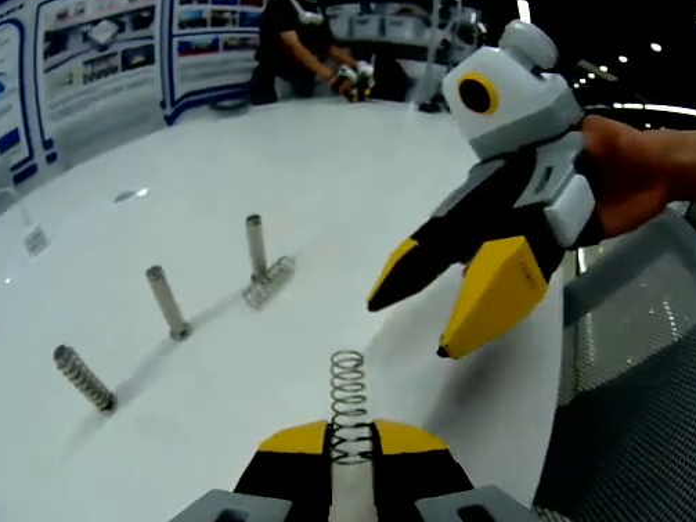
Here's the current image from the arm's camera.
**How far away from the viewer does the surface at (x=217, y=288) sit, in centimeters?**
22.2 cm.

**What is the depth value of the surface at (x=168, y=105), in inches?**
64.9 in.

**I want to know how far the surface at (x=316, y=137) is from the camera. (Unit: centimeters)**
62.7 cm.

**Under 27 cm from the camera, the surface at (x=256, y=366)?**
Yes.

